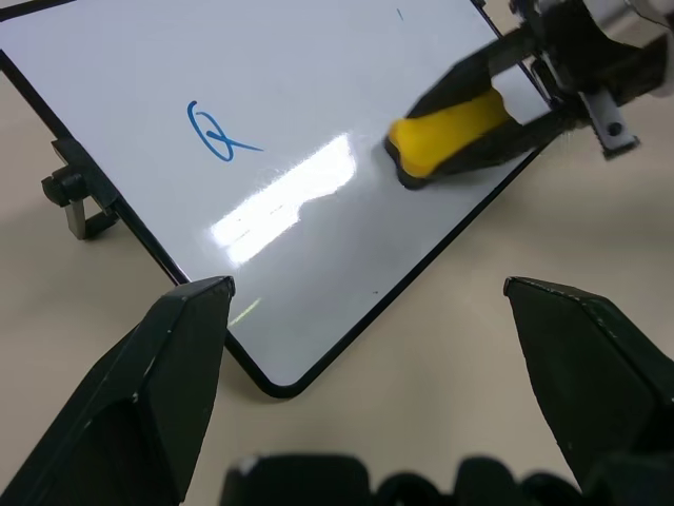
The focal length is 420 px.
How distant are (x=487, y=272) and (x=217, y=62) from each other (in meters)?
0.175

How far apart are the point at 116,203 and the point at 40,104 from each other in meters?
0.049

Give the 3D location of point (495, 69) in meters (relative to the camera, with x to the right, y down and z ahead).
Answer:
(0.080, -0.094, 0.207)

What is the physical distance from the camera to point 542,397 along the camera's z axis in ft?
0.282

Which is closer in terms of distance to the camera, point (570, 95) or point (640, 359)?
point (640, 359)

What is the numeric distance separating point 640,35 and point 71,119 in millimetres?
219

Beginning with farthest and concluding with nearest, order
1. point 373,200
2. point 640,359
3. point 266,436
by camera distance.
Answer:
1. point 373,200
2. point 266,436
3. point 640,359

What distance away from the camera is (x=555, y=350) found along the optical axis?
82 millimetres

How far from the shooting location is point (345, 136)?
0.219 meters

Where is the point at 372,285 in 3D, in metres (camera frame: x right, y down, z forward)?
(0.017, 0.015, 0.202)

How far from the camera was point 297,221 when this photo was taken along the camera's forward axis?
0.195 metres

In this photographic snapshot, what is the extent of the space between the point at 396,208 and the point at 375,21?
123 mm

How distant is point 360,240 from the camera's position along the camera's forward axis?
0.676 feet

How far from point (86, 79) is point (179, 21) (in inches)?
2.12

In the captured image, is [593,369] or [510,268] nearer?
[593,369]

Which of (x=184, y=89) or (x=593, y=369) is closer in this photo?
(x=593, y=369)

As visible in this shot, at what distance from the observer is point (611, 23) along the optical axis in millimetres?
144

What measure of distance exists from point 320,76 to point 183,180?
97 millimetres

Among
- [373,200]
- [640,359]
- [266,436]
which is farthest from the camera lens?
[373,200]

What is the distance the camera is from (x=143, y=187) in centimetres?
17.1

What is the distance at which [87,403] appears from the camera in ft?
0.190

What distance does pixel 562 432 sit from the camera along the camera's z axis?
7.8 cm

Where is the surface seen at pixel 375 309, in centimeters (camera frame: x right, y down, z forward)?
(1.8, 2.6, 19.8)
